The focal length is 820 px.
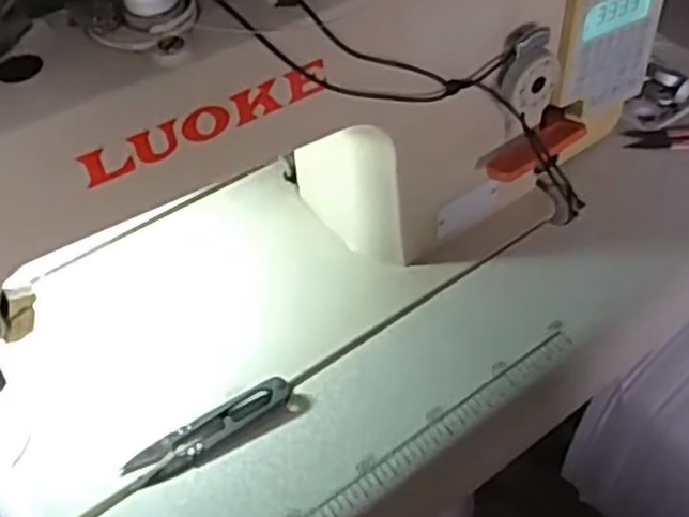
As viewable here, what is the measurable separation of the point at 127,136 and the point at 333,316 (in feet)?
0.704

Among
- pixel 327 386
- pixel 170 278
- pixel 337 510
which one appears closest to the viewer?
pixel 337 510

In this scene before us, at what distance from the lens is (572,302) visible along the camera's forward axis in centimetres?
54.4

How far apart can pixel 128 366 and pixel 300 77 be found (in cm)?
23.2

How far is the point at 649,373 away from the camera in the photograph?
0.715m

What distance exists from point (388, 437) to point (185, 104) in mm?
227

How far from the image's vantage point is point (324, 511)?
1.527 ft

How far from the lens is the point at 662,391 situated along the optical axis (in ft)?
2.320

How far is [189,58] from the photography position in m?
0.381

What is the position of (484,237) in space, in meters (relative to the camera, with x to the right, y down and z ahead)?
(0.102, -0.016, 0.587)

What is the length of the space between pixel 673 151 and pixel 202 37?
0.401 metres

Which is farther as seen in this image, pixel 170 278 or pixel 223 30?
pixel 170 278

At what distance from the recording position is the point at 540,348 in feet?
1.717

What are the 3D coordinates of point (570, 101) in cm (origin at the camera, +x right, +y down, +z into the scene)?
(15.5, -10.7, 54.8)

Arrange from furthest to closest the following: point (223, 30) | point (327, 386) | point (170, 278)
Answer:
1. point (170, 278)
2. point (327, 386)
3. point (223, 30)

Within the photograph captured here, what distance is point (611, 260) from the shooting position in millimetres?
564

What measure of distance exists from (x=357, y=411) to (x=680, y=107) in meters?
0.383

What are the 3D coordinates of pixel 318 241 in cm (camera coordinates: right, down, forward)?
(-1.7, -1.3, 60.1)

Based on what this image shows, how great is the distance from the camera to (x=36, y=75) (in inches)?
14.62

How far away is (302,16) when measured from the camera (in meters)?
0.398

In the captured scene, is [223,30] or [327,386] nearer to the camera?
[223,30]

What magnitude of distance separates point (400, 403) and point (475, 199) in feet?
0.513

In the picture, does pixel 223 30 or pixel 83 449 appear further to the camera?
pixel 83 449
